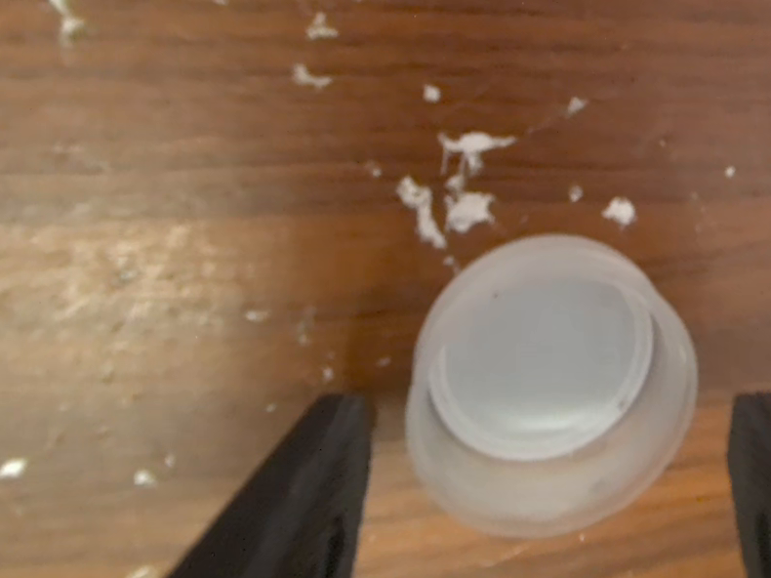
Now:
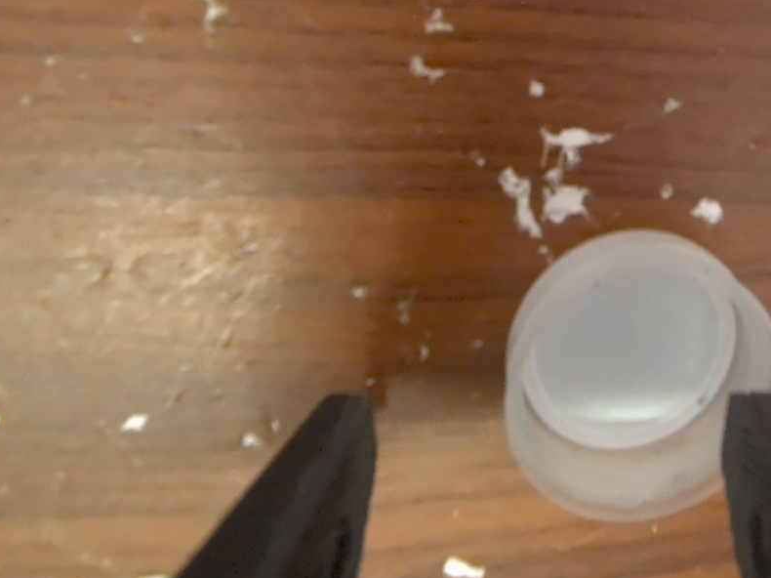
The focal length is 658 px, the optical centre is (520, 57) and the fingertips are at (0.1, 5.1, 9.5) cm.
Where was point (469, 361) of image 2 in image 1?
[375, 380]
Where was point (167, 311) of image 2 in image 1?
[39, 348]
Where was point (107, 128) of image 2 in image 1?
out of view
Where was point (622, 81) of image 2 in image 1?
[522, 82]
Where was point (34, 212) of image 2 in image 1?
out of view
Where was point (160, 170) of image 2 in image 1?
[21, 198]
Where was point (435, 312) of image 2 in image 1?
[336, 332]
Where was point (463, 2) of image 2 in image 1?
[346, 5]
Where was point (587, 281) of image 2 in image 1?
[492, 291]
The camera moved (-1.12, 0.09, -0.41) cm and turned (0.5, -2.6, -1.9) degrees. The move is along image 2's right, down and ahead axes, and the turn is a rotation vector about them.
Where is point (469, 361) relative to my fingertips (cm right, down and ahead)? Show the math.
Same point in image 1: (375, 380)
Lens distortion: small
Corrected for the turn = (375, 380) rotated by (-0.5, 2.6, 1.9) degrees = (395, 380)
Parallax in x = 395 - 469 = -74 px
Pixels from centre = 395 - 520 = -125 px
Depth = (focal length * move right - pixels from centre * move ahead) / parallax = (658 * (-1.12) - (-125) * (-0.41)) / (-74) = (-736.96 - 51.25) / (-74) = -788.21 / (-74) = 10.7 cm
Right of the camera ≈ -0.8 cm
Down from the camera ≈ 4.6 cm
From the fingertips = (right, down, depth) - fingertips = (-0.8, 4.6, 10.7) - (0.1, 5.1, 9.5) = (-0.9, -0.5, 1.2) cm
Between the fingers? maybe
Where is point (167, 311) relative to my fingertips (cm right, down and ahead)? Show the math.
Same point in image 1: (39, 348)
Lens distortion: small
Corrected for the turn = (39, 348) rotated by (-0.5, 2.6, 1.9) degrees = (73, 330)
Parallax in x = 73 - 167 = -94 px
Pixels from centre = 73 - 520 = -447 px
Depth = (focal length * move right - pixels from centre * move ahead) / parallax = (658 * (-1.12) - (-447) * (-0.41)) / (-94) = (-736.96 - 183.27) / (-94) = -920.23 / (-94) = 9.8 cm
Right of the camera ≈ -5.3 cm
Down from the camera ≈ 3.6 cm
From the fingertips = (right, down, depth) - fingertips = (-5.3, 3.6, 9.8) - (0.1, 5.1, 9.5) = (-5.4, -1.5, 0.3) cm
Between the fingers? no
